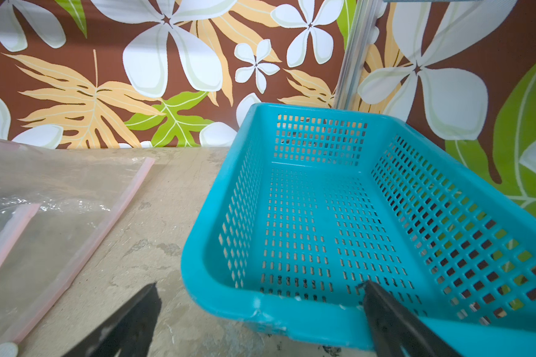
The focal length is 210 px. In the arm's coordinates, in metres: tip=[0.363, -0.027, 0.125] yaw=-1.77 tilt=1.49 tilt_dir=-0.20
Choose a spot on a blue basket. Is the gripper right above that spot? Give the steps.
Blue basket: at (339, 202)
Going straight down, the gripper lands at: (259, 307)
Offset right in the picture ≈ 0.131 m
Offset up in the picture ≈ 0.206 m
Picture right, in the arm's axes = (cos(yaw), sin(yaw)) = (cos(-1.77), sin(-1.77)) = (-0.198, -0.980)
Picture up, in the arm's axes = (-sin(yaw), cos(yaw)) = (0.980, -0.198)
Move = offset right · picture right + offset up · picture up = 0.131 · (-0.198, -0.980) + 0.206 · (0.980, -0.198) = (0.176, -0.169) m
New position = tip + move = (0.363, -0.027) + (0.176, -0.169) = (0.539, -0.196) m
Length of the move = √(0.176² + (-0.169)²) = 0.244 m
Lined up (within 0.02 m)? 0.244 ≥ 0.02, so no
